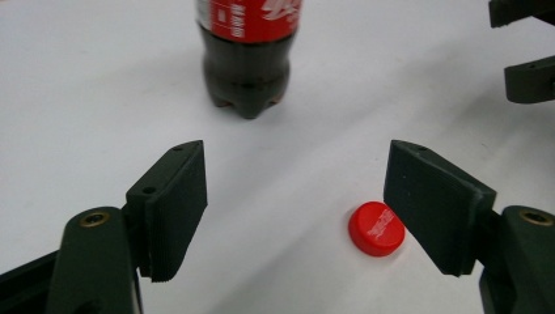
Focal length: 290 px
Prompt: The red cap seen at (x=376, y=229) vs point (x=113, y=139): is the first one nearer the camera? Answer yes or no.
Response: Yes

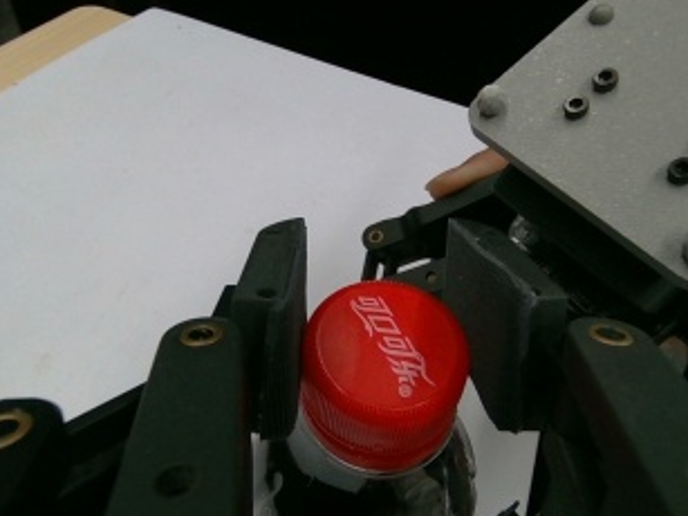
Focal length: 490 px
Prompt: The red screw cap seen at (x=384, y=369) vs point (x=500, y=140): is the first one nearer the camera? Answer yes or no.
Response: Yes

